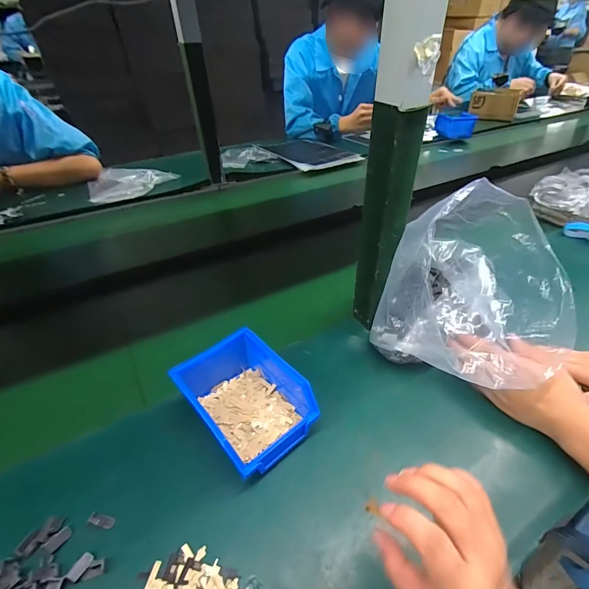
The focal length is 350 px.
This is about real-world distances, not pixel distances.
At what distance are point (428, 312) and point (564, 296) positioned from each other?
0.155m

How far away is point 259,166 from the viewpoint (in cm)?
114.5

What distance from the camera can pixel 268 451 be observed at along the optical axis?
0.354 metres

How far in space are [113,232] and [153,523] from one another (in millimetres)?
752

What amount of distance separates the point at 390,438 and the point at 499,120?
1.711 metres

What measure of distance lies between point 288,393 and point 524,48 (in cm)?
208.9

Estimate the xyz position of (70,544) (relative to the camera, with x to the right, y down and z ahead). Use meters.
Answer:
(-0.208, 0.235, 0.324)

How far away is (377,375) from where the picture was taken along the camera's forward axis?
1.517ft

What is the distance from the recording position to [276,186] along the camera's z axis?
42.06 inches

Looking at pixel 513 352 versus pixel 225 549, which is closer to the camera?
pixel 225 549

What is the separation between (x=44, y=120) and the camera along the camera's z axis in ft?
3.251

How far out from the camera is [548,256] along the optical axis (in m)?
0.358

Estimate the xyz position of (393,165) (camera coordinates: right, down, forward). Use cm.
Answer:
(10.7, -13.5, 37.2)

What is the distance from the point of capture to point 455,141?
1292mm

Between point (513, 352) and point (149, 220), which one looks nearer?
point (513, 352)

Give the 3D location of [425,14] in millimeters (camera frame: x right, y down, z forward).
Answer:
(114, -237, 307)

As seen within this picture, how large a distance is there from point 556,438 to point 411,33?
43.8 centimetres

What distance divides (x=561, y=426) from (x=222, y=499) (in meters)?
0.382

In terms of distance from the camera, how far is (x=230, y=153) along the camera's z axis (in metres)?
1.208

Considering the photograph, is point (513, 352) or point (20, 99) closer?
point (513, 352)

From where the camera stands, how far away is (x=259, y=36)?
2456 millimetres

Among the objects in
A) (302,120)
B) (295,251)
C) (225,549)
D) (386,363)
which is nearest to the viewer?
(225,549)

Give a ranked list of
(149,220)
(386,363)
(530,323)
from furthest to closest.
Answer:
(149,220), (386,363), (530,323)
